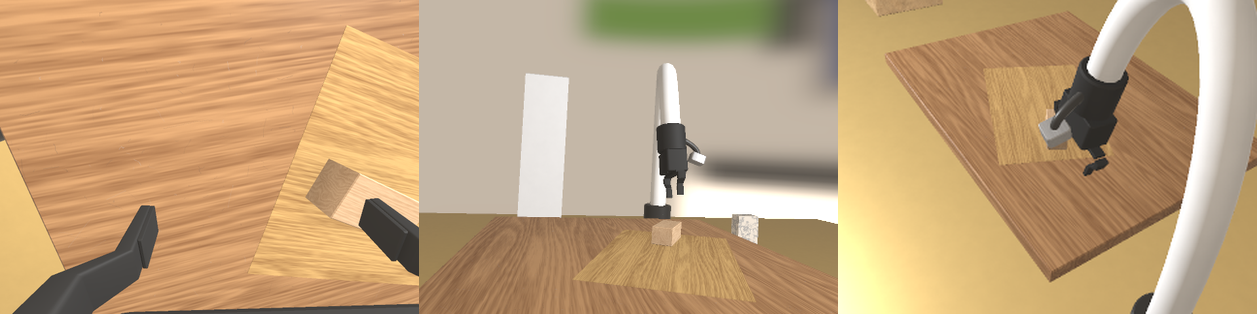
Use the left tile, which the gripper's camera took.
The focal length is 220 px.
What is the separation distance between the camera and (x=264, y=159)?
0.184 m

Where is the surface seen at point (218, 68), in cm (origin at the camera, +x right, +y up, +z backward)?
(0.7, 6.1, -15.4)

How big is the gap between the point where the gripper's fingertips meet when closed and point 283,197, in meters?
0.106

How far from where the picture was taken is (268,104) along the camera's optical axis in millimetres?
169

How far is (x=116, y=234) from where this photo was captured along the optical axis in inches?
7.10

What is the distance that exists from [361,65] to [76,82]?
0.205 m

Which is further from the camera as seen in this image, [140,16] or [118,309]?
[118,309]

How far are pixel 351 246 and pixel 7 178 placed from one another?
1.047 meters

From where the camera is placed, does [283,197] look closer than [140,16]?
No

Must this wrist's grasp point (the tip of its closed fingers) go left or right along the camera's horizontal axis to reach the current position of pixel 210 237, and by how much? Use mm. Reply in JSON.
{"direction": "left", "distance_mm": 21}

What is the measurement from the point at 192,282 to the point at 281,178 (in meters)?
0.128

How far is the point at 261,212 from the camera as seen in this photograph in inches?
7.90

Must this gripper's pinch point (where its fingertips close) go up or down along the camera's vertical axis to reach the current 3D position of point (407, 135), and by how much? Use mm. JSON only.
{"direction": "up", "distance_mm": 47}

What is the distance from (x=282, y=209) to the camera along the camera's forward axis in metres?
0.204

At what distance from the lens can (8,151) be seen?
2.545ft

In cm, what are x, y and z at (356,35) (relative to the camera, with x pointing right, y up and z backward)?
(10.8, 9.0, -16.4)

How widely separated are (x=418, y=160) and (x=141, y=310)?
302mm

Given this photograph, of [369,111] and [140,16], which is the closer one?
[140,16]

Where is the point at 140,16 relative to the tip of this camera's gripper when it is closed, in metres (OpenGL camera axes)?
(-0.065, 0.112, -0.033)

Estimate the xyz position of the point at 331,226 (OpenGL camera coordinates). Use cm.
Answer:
(12.2, -6.9, -22.2)

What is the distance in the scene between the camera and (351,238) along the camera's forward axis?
234mm

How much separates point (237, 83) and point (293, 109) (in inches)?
1.97

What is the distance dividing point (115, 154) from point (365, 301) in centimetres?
33.6

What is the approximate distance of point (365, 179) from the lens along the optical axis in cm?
16.6

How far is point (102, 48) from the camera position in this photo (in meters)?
0.137
